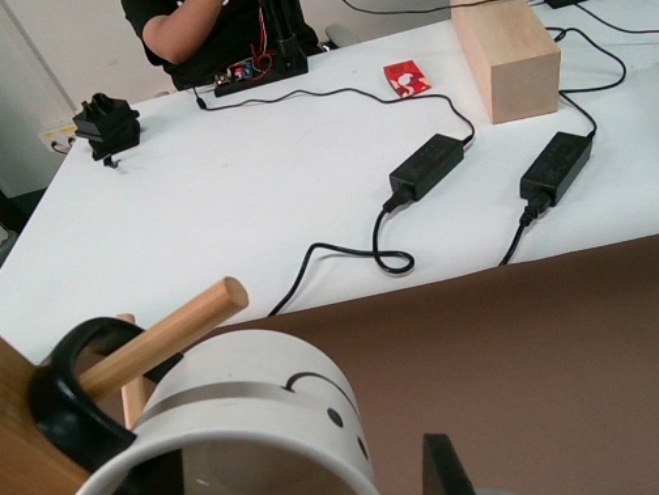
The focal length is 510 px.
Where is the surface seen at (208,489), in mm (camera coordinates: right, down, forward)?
(-49, 98, 203)

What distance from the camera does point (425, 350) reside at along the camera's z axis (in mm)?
491

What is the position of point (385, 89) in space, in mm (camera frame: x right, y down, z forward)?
(97, -275, 892)

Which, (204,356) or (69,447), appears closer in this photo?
(69,447)

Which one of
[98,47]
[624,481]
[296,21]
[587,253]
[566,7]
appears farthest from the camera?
[98,47]

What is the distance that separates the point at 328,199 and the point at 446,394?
34.1 cm

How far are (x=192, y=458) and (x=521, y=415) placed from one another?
1.024 ft

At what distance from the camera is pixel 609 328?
18.10 inches

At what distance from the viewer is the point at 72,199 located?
2.879 feet

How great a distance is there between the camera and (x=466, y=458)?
16.04 inches

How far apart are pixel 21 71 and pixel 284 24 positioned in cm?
143.0

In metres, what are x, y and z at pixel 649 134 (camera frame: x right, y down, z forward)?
(0.414, -0.146, 0.650)

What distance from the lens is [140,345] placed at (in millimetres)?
138

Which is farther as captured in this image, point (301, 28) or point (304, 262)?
point (301, 28)

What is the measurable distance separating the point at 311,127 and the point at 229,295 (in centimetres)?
76.3

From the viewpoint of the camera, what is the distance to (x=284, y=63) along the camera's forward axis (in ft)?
3.342

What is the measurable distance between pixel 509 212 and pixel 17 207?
226.2cm

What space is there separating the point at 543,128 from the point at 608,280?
0.293 metres

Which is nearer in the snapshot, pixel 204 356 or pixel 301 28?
pixel 204 356

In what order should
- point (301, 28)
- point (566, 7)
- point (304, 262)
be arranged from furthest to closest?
point (301, 28) → point (566, 7) → point (304, 262)

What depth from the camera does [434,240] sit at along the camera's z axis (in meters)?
0.604

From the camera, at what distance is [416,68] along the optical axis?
912 mm

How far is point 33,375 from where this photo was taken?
15.1 cm
